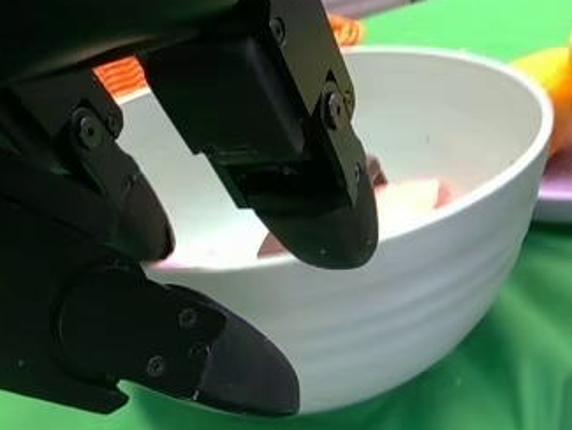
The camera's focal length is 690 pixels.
I want to know how far point (361,282) is from the camera.
[1] 31.9 centimetres
[2] 17.0 centimetres
[3] 9.0 centimetres
Answer: [2]
Which one is closer to the lens, the pale round bowl @ (440,244) or point (537,298), in this image?
[1] the pale round bowl @ (440,244)
[2] point (537,298)
Answer: [1]
Which is nearer in depth, point (370,381) or point (381,423)?
[1] point (370,381)
[2] point (381,423)
Answer: [1]
Find the distance between point (356,339) and the camera.
[1] 18.0 centimetres
[2] 35.1 centimetres
Answer: [1]
Tell me how far into the scene point (400,309) sits, measured from the camera.
[1] 2.6 centimetres
[2] 18.0 centimetres
[3] 4.9 centimetres
[4] 9.4 centimetres
Answer: [2]
